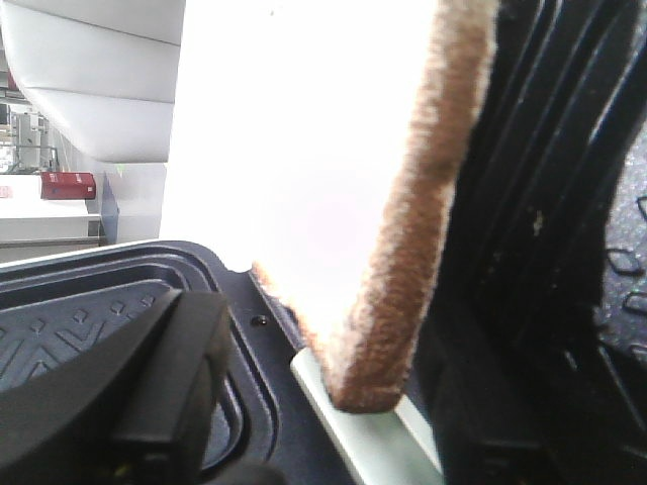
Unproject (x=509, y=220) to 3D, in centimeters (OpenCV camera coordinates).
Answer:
(4.6, 0.0, 12.3)

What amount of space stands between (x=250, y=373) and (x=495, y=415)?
10.3 cm

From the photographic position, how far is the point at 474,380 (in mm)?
87

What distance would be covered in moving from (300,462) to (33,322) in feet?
0.373

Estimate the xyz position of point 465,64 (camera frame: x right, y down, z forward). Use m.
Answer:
(0.025, -0.027, 0.087)

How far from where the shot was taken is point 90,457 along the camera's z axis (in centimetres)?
7.0

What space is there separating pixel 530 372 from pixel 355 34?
0.091 m

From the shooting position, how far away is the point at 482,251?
0.426 feet

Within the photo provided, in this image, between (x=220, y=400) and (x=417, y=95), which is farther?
(x=220, y=400)

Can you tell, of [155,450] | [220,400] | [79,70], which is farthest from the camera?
[79,70]

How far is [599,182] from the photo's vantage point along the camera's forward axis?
0.345ft

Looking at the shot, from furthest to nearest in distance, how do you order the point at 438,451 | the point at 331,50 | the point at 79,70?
1. the point at 79,70
2. the point at 331,50
3. the point at 438,451

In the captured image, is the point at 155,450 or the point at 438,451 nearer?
the point at 155,450

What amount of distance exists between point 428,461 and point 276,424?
4.5 centimetres

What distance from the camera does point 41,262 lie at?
0.204 meters

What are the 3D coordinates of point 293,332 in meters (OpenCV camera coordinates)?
(-0.011, 0.041, 0.179)

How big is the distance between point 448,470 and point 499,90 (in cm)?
8.7

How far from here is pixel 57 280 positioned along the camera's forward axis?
0.638ft

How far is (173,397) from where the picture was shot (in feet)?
0.268

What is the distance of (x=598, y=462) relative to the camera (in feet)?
0.254

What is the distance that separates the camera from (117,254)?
21.1cm

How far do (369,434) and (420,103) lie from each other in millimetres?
101

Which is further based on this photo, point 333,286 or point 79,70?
point 79,70
